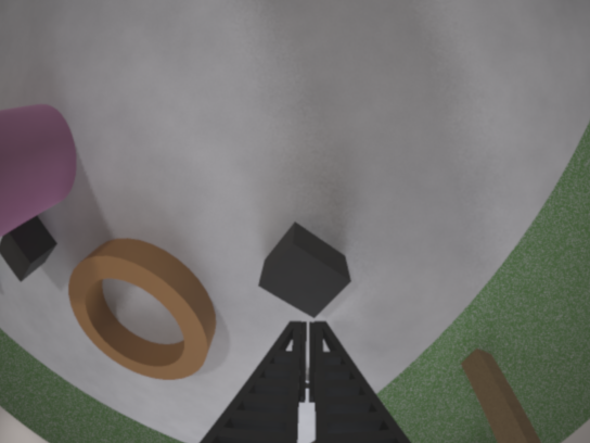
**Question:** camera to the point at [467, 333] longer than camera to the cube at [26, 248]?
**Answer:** yes

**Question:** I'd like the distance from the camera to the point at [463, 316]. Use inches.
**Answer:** 41.4 inches

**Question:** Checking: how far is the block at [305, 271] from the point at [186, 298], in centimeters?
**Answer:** 7.1 centimeters

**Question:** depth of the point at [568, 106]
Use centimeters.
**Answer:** 12.7 centimeters

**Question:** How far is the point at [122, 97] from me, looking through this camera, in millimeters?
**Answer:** 139 millimeters

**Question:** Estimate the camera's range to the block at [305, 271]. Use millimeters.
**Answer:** 145 millimeters

